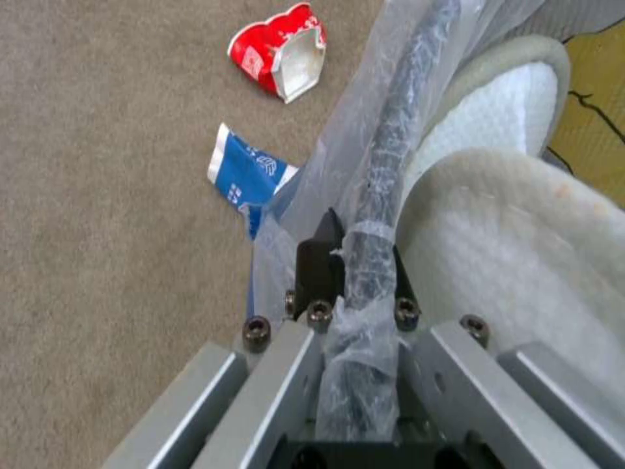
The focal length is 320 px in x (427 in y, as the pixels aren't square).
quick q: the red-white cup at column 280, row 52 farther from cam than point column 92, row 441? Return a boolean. True
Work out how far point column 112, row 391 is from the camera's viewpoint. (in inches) Approximately 12.8 in
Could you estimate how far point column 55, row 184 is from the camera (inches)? Approximately 14.9 in
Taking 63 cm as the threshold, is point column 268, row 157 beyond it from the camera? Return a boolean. False
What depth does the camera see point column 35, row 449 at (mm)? Approximately 297 mm
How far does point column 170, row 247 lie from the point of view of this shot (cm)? Approximately 38.8 cm
